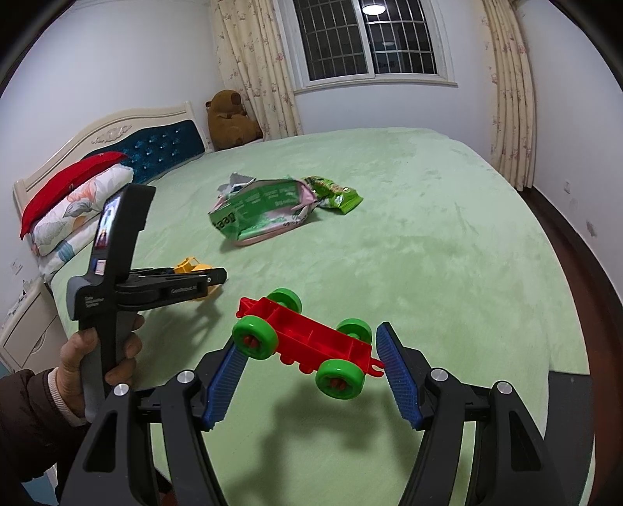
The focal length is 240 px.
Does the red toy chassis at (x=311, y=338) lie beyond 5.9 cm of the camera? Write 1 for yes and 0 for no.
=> 1
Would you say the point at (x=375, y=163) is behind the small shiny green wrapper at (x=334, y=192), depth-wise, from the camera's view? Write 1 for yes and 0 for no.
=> 1
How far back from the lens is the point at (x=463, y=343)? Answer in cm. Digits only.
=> 15.5
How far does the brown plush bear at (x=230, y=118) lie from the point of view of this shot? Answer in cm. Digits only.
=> 191.1
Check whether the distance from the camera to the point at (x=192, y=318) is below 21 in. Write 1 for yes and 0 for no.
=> 1
